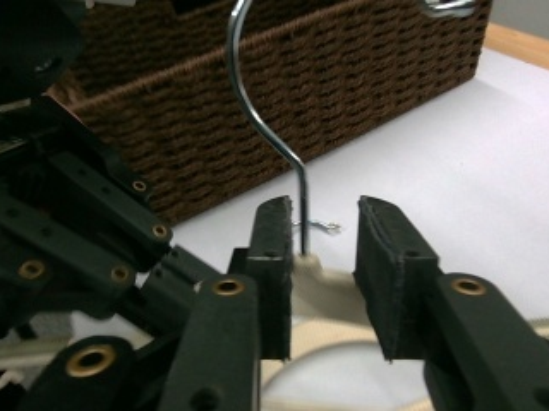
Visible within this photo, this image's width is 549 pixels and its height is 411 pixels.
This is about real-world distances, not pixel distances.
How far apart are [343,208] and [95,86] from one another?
354mm

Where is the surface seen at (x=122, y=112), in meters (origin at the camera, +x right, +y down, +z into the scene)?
(-0.096, -0.059, 0.240)

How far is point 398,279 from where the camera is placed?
0.07 m

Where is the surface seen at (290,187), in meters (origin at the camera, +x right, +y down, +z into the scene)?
(0.014, -0.016, 0.323)

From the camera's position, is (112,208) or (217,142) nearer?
(112,208)

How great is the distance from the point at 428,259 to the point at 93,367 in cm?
6.1

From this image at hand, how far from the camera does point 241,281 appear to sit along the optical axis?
0.07m

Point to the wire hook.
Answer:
(258, 122)

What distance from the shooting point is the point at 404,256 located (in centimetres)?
7.4

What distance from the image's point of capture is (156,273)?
0.13 metres

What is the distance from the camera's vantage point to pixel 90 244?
12.0 cm

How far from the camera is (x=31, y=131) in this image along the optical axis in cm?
13.3

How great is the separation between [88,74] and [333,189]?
1.107 feet

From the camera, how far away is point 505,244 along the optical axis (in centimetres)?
24.6

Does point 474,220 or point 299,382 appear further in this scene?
point 474,220

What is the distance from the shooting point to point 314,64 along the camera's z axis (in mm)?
279

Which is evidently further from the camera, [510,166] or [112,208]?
[510,166]

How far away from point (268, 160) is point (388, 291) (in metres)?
0.24
